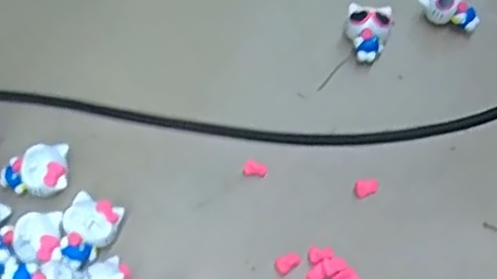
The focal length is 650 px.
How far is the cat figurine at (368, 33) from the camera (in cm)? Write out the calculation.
Edges: (368, 6), (368, 63)
Real size ≈ 3.3 cm
Size in the image = 63 - 6 = 57 px
Depth = focal length * real size / size in the image = 650 * 3.3 / 57 = 37.6 cm
